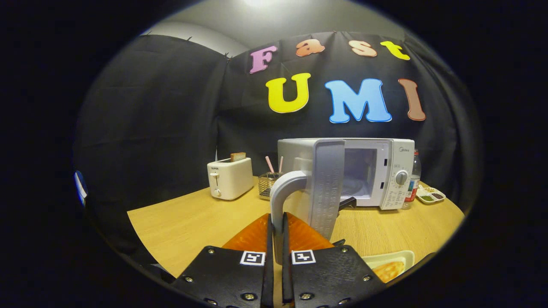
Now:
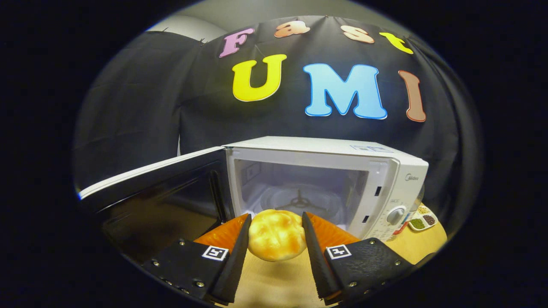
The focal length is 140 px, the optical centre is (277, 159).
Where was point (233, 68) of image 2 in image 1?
[267, 84]
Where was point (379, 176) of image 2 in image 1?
[383, 152]
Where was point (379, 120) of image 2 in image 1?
[387, 123]
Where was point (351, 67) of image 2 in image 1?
[361, 82]
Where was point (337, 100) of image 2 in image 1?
[353, 109]
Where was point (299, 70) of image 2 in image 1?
[321, 86]
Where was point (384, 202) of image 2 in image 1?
[390, 168]
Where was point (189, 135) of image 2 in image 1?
[227, 142]
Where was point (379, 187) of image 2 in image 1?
[385, 159]
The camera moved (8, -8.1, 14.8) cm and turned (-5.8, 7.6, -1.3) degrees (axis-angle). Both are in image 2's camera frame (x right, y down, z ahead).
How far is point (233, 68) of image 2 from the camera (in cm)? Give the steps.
In image 1: (267, 84)
Lens distortion: too large to triangulate
Depth ≈ 60.7 cm
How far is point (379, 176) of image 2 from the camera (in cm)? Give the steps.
In image 1: (383, 152)
Lens distortion: too large to triangulate
Depth ≈ 18.8 cm
